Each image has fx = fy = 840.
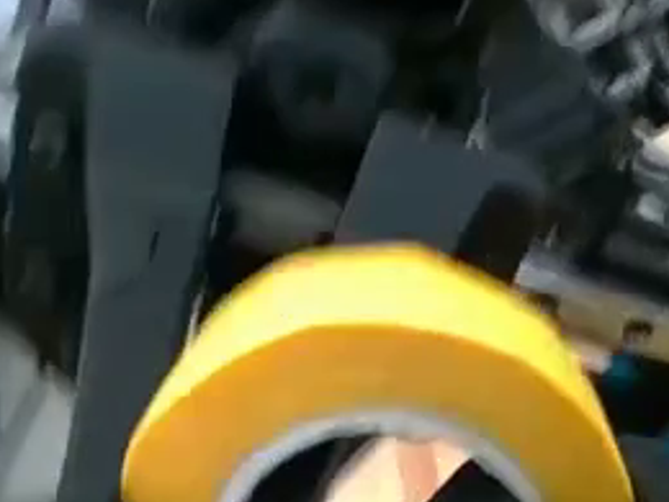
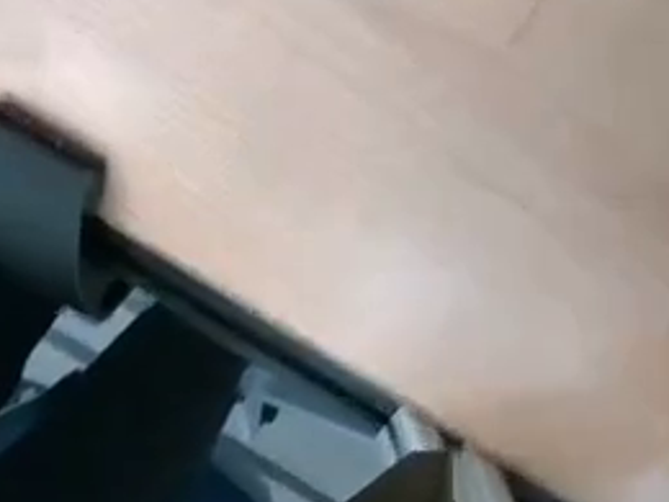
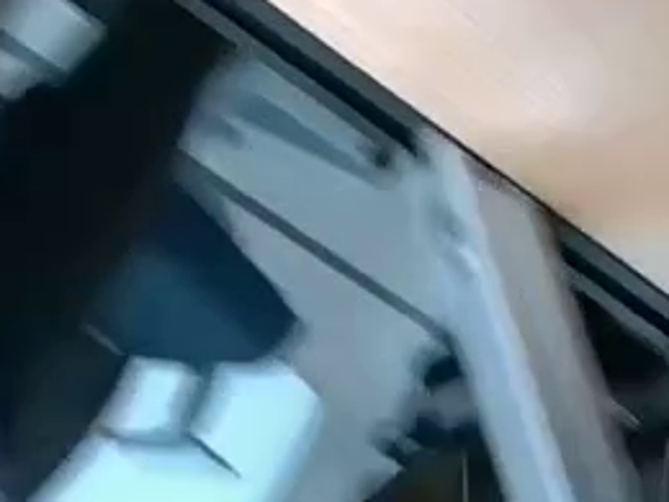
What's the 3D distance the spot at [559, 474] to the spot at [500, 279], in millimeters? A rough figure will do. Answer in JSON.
{"result_mm": 41}
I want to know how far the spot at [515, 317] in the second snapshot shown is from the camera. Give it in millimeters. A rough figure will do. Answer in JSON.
{"result_mm": 172}
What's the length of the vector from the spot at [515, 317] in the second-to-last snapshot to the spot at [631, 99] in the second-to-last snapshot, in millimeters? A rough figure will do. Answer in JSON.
{"result_mm": 59}
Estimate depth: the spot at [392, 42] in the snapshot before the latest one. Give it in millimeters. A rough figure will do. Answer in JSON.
{"result_mm": 142}
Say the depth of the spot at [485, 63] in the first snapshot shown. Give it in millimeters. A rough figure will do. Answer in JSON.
{"result_mm": 150}
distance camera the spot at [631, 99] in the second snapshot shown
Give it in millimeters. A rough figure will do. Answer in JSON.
{"result_mm": 127}
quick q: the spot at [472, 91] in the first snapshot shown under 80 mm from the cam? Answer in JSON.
{"result": false}
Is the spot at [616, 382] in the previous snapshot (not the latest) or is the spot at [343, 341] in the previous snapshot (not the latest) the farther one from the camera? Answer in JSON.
{"result": "spot at [343, 341] in the previous snapshot (not the latest)"}
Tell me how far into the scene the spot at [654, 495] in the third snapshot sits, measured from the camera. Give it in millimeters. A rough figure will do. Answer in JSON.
{"result_mm": 161}
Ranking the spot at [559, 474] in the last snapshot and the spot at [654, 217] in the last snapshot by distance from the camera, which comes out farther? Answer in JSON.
{"result": "spot at [654, 217] in the last snapshot"}
